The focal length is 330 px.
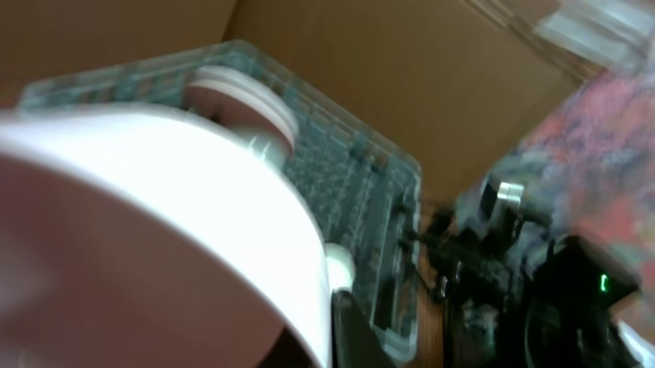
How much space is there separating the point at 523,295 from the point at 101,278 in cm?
37.3

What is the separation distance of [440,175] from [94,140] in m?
0.915

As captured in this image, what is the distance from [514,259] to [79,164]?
15.09 inches

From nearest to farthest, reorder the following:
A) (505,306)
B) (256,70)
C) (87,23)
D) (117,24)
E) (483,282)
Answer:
(483,282) < (505,306) < (87,23) < (117,24) < (256,70)

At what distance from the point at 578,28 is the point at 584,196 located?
41.3cm

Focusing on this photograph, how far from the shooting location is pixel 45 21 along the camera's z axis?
435mm

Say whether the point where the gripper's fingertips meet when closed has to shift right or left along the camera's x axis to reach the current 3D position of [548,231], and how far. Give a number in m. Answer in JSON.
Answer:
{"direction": "right", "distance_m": 0.229}

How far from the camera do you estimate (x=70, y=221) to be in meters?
0.094

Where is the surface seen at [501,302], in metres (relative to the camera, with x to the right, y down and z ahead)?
(0.180, 0.122, 0.343)

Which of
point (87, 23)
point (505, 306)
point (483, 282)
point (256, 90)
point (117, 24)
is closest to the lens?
point (483, 282)

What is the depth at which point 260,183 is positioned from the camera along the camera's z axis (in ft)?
0.286

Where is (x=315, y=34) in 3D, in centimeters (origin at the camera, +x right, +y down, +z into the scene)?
(-3.2, -37.8, 83.0)

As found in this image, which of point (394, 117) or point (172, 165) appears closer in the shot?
point (172, 165)

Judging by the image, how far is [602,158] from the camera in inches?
31.27

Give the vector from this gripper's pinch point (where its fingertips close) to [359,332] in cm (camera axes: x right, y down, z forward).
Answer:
(0.7, -0.4, -2.9)

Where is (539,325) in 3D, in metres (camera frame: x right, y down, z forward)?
(0.219, 0.146, 0.341)

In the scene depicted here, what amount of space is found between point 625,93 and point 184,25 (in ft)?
3.163

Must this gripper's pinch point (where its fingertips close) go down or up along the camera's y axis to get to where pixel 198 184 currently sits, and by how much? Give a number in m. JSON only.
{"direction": "up", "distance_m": 0.034}

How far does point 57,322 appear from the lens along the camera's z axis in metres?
0.105

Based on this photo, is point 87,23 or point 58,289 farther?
point 87,23

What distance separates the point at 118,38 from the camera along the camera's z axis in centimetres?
55.5

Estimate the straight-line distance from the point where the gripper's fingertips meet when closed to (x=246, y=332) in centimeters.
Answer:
3.1

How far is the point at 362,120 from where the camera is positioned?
2.942 feet

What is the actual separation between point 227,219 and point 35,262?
0.075 metres

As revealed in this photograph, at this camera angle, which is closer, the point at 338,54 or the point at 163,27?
the point at 163,27

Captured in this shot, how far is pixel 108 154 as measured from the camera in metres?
0.061

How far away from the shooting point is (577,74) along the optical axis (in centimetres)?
72.4
